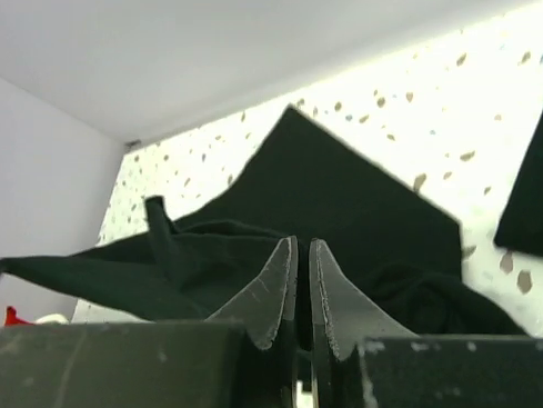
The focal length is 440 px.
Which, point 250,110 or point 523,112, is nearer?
point 523,112

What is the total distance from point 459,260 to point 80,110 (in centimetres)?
81.1

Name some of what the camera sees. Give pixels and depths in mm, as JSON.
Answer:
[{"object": "black t-shirt", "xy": [322, 185], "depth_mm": 577}]

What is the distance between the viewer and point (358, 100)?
23.38 inches

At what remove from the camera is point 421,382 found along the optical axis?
0.030 m

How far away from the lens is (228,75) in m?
0.737

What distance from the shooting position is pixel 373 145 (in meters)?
0.546

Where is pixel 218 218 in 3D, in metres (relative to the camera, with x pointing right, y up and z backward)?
(-0.082, -0.022, -0.696)

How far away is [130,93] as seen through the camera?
84.2 cm

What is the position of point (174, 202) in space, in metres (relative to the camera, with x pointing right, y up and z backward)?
(-0.171, 0.002, -0.795)

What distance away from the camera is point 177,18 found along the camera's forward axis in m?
0.637

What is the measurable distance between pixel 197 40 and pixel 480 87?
0.418 m

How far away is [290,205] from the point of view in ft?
1.973

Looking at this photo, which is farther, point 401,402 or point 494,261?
point 494,261

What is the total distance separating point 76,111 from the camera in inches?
36.90

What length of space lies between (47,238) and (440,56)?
0.791 metres

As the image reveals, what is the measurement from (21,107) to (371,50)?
69.2 cm

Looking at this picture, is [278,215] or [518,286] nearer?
[518,286]
